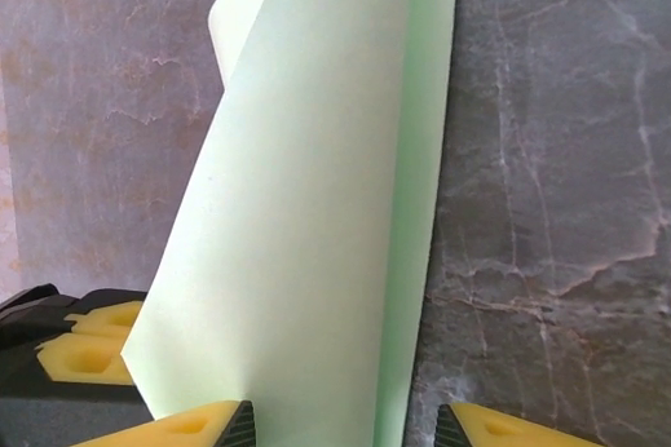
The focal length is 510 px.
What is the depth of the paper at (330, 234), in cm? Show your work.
Real size ≈ 4.9 cm
Endpoints: (178, 213), (426, 248)
Apparent size = sqrt((426 - 178)^2 + (248 - 213)^2) = 250 px
Depth = focal length * real size / apparent size = 510 * 4.9 / 250 = 10.0 cm
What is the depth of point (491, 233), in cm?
8.8
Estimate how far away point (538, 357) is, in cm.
8.4
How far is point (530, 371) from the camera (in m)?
0.09
